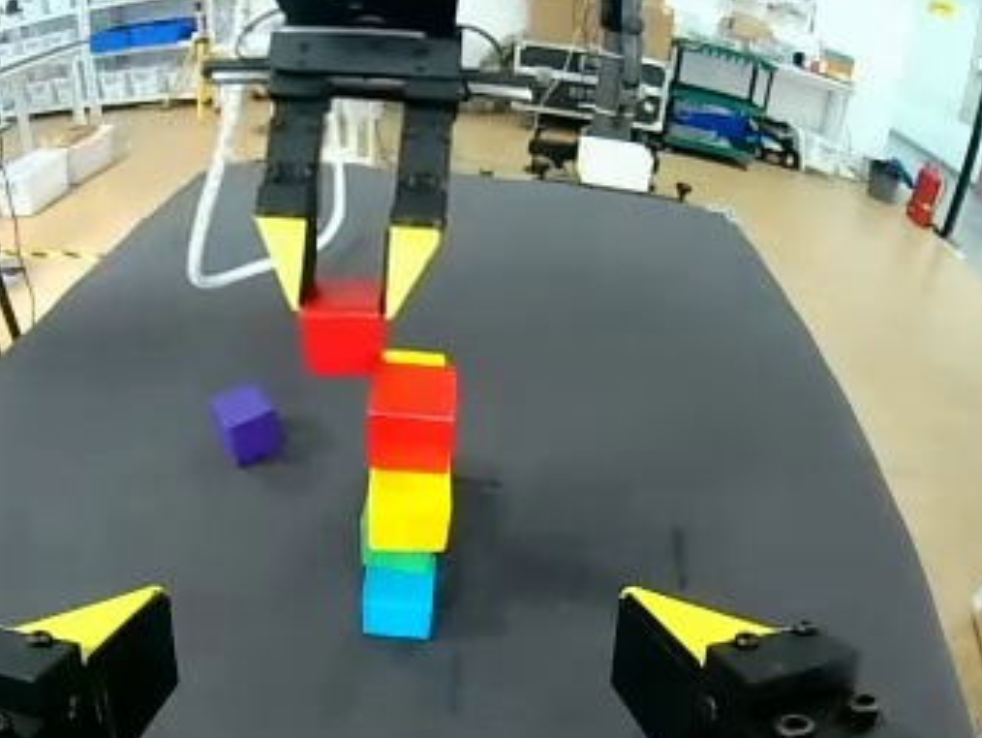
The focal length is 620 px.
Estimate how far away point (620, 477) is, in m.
0.348
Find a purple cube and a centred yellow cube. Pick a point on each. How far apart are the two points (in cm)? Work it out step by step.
Purple cube: at (245, 416), depth: about 33.6 cm
Centred yellow cube: at (408, 504), depth: about 22.6 cm
Gap across the image: about 9.7 cm
Depth gap = 33.6 - 22.6 = 11.0 cm
Straight-line distance = sqrt(gap across the image^2 + depth gap^2) = sqrt(9.7^2 + 11.0^2) = 14.7 cm
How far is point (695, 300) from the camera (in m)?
0.513
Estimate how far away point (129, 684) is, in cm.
8.1
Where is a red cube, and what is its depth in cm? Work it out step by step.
Pixel: (344, 318)
Edge pixels: (342, 283), (342, 373)
Span in the image = 373 - 283 = 90 px
Real span: about 3.6 cm
Depth = focal length * real span / span in the image = 620 * 3.6 / 90 = 24.8 cm
